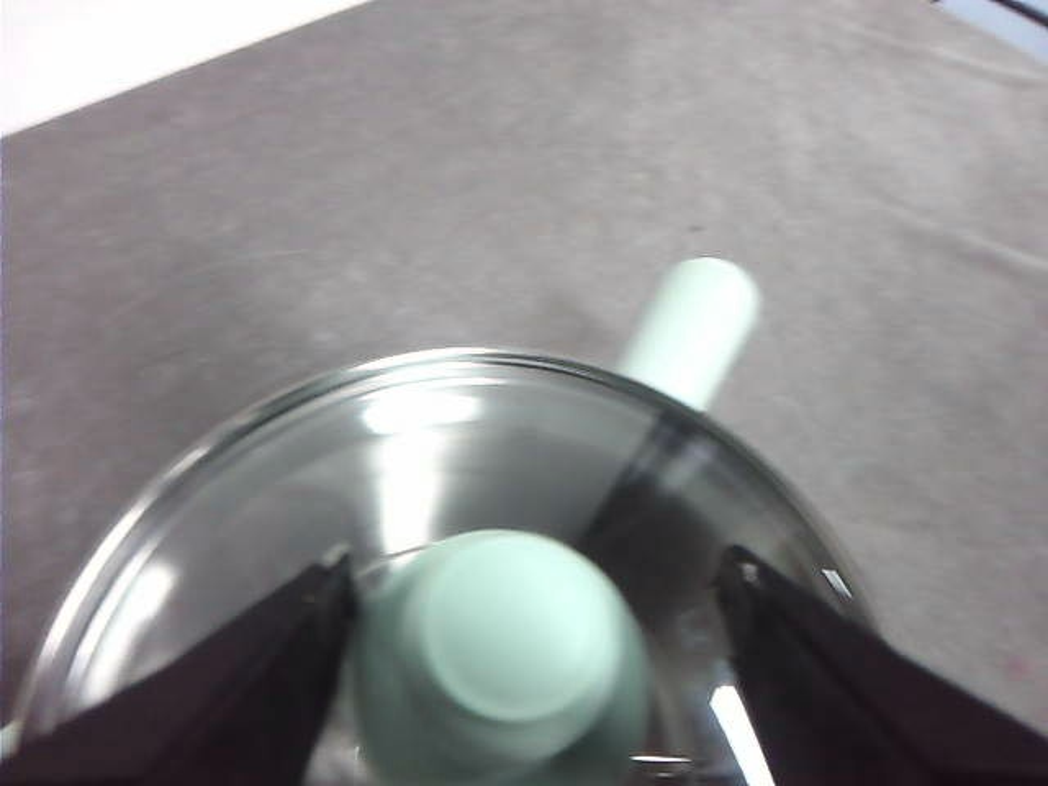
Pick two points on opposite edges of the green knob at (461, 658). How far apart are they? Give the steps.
Real size ≈ 4.7 cm
Edge pixels: (351, 658), (647, 658)
Size in pixels = 647 - 351 = 296 px
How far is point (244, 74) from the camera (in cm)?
45.2
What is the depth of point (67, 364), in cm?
32.9
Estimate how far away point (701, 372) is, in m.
0.22
